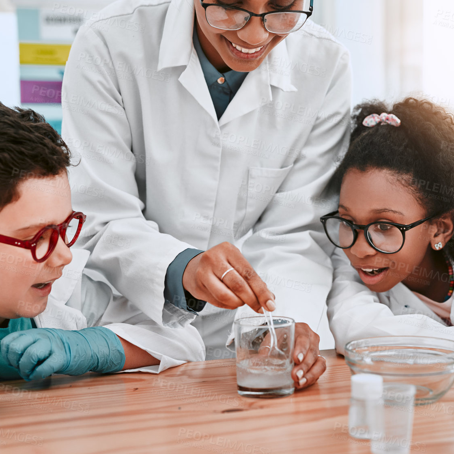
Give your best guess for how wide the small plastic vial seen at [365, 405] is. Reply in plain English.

Measured across, the small plastic vial seen at [365, 405] comes to 32 millimeters.

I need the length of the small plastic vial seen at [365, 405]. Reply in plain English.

The longest side of the small plastic vial seen at [365, 405] is approximately 62 millimeters.

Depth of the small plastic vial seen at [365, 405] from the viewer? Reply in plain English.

Judging by eye, the small plastic vial seen at [365, 405] is 884 millimeters from the camera.

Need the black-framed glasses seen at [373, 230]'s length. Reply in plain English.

The longest side of the black-framed glasses seen at [373, 230] is approximately 157 millimeters.

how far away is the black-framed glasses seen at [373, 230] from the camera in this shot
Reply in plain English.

The black-framed glasses seen at [373, 230] have a depth from the camera of 1326 millimeters.

